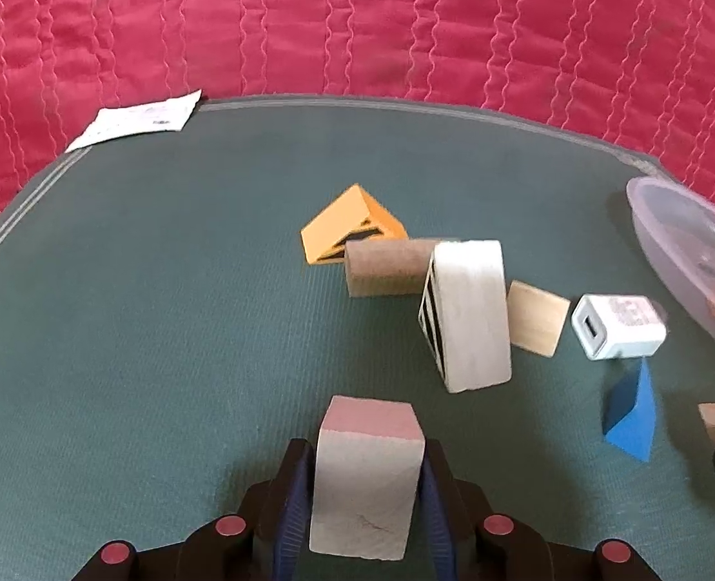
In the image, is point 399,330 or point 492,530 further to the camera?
point 399,330

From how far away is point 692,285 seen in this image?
0.176 metres

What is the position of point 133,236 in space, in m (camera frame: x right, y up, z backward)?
(-0.139, 0.038, -0.218)

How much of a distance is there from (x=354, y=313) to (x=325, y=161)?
0.527ft

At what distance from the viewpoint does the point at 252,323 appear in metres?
0.169

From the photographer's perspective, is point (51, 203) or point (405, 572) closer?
point (405, 572)

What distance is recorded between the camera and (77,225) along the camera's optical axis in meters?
0.230

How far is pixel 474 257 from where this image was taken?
0.492 feet

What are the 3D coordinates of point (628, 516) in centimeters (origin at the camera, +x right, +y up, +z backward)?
(10.4, -8.2, -10.7)

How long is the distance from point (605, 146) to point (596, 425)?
1.495 ft

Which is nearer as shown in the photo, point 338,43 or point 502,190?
point 502,190

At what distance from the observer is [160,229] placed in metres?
0.222

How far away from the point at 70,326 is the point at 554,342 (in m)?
0.234

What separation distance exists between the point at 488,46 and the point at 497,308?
0.419m

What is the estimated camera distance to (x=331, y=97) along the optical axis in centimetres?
42.1

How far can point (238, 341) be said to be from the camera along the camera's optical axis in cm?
16.2

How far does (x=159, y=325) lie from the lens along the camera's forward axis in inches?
6.54

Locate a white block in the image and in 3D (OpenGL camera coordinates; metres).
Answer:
(362, 489), at (0.001, -0.054, -0.099)
